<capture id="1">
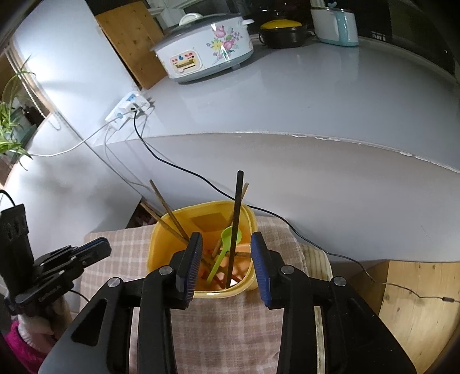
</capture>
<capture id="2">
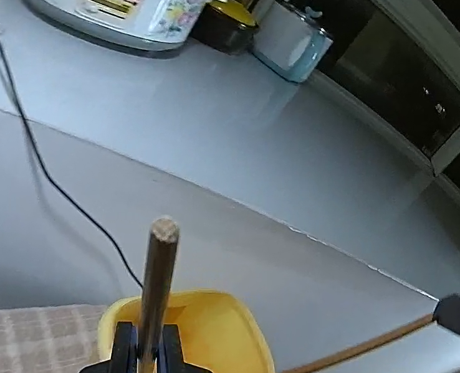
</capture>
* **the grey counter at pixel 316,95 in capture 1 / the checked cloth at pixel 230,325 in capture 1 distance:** 15.5 inches
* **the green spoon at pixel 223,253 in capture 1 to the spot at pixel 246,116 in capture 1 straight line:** 7.5 inches
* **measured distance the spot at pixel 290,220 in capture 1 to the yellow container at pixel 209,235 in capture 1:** 6.7 inches
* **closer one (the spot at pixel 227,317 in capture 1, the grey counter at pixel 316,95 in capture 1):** the grey counter at pixel 316,95 in capture 1
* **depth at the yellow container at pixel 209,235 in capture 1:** 11.2 inches
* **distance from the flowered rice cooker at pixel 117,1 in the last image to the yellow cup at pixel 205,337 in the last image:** 15.3 inches
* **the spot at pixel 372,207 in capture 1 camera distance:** 8.4 inches
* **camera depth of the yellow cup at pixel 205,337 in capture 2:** 13.9 inches
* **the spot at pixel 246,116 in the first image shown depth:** 8.9 inches
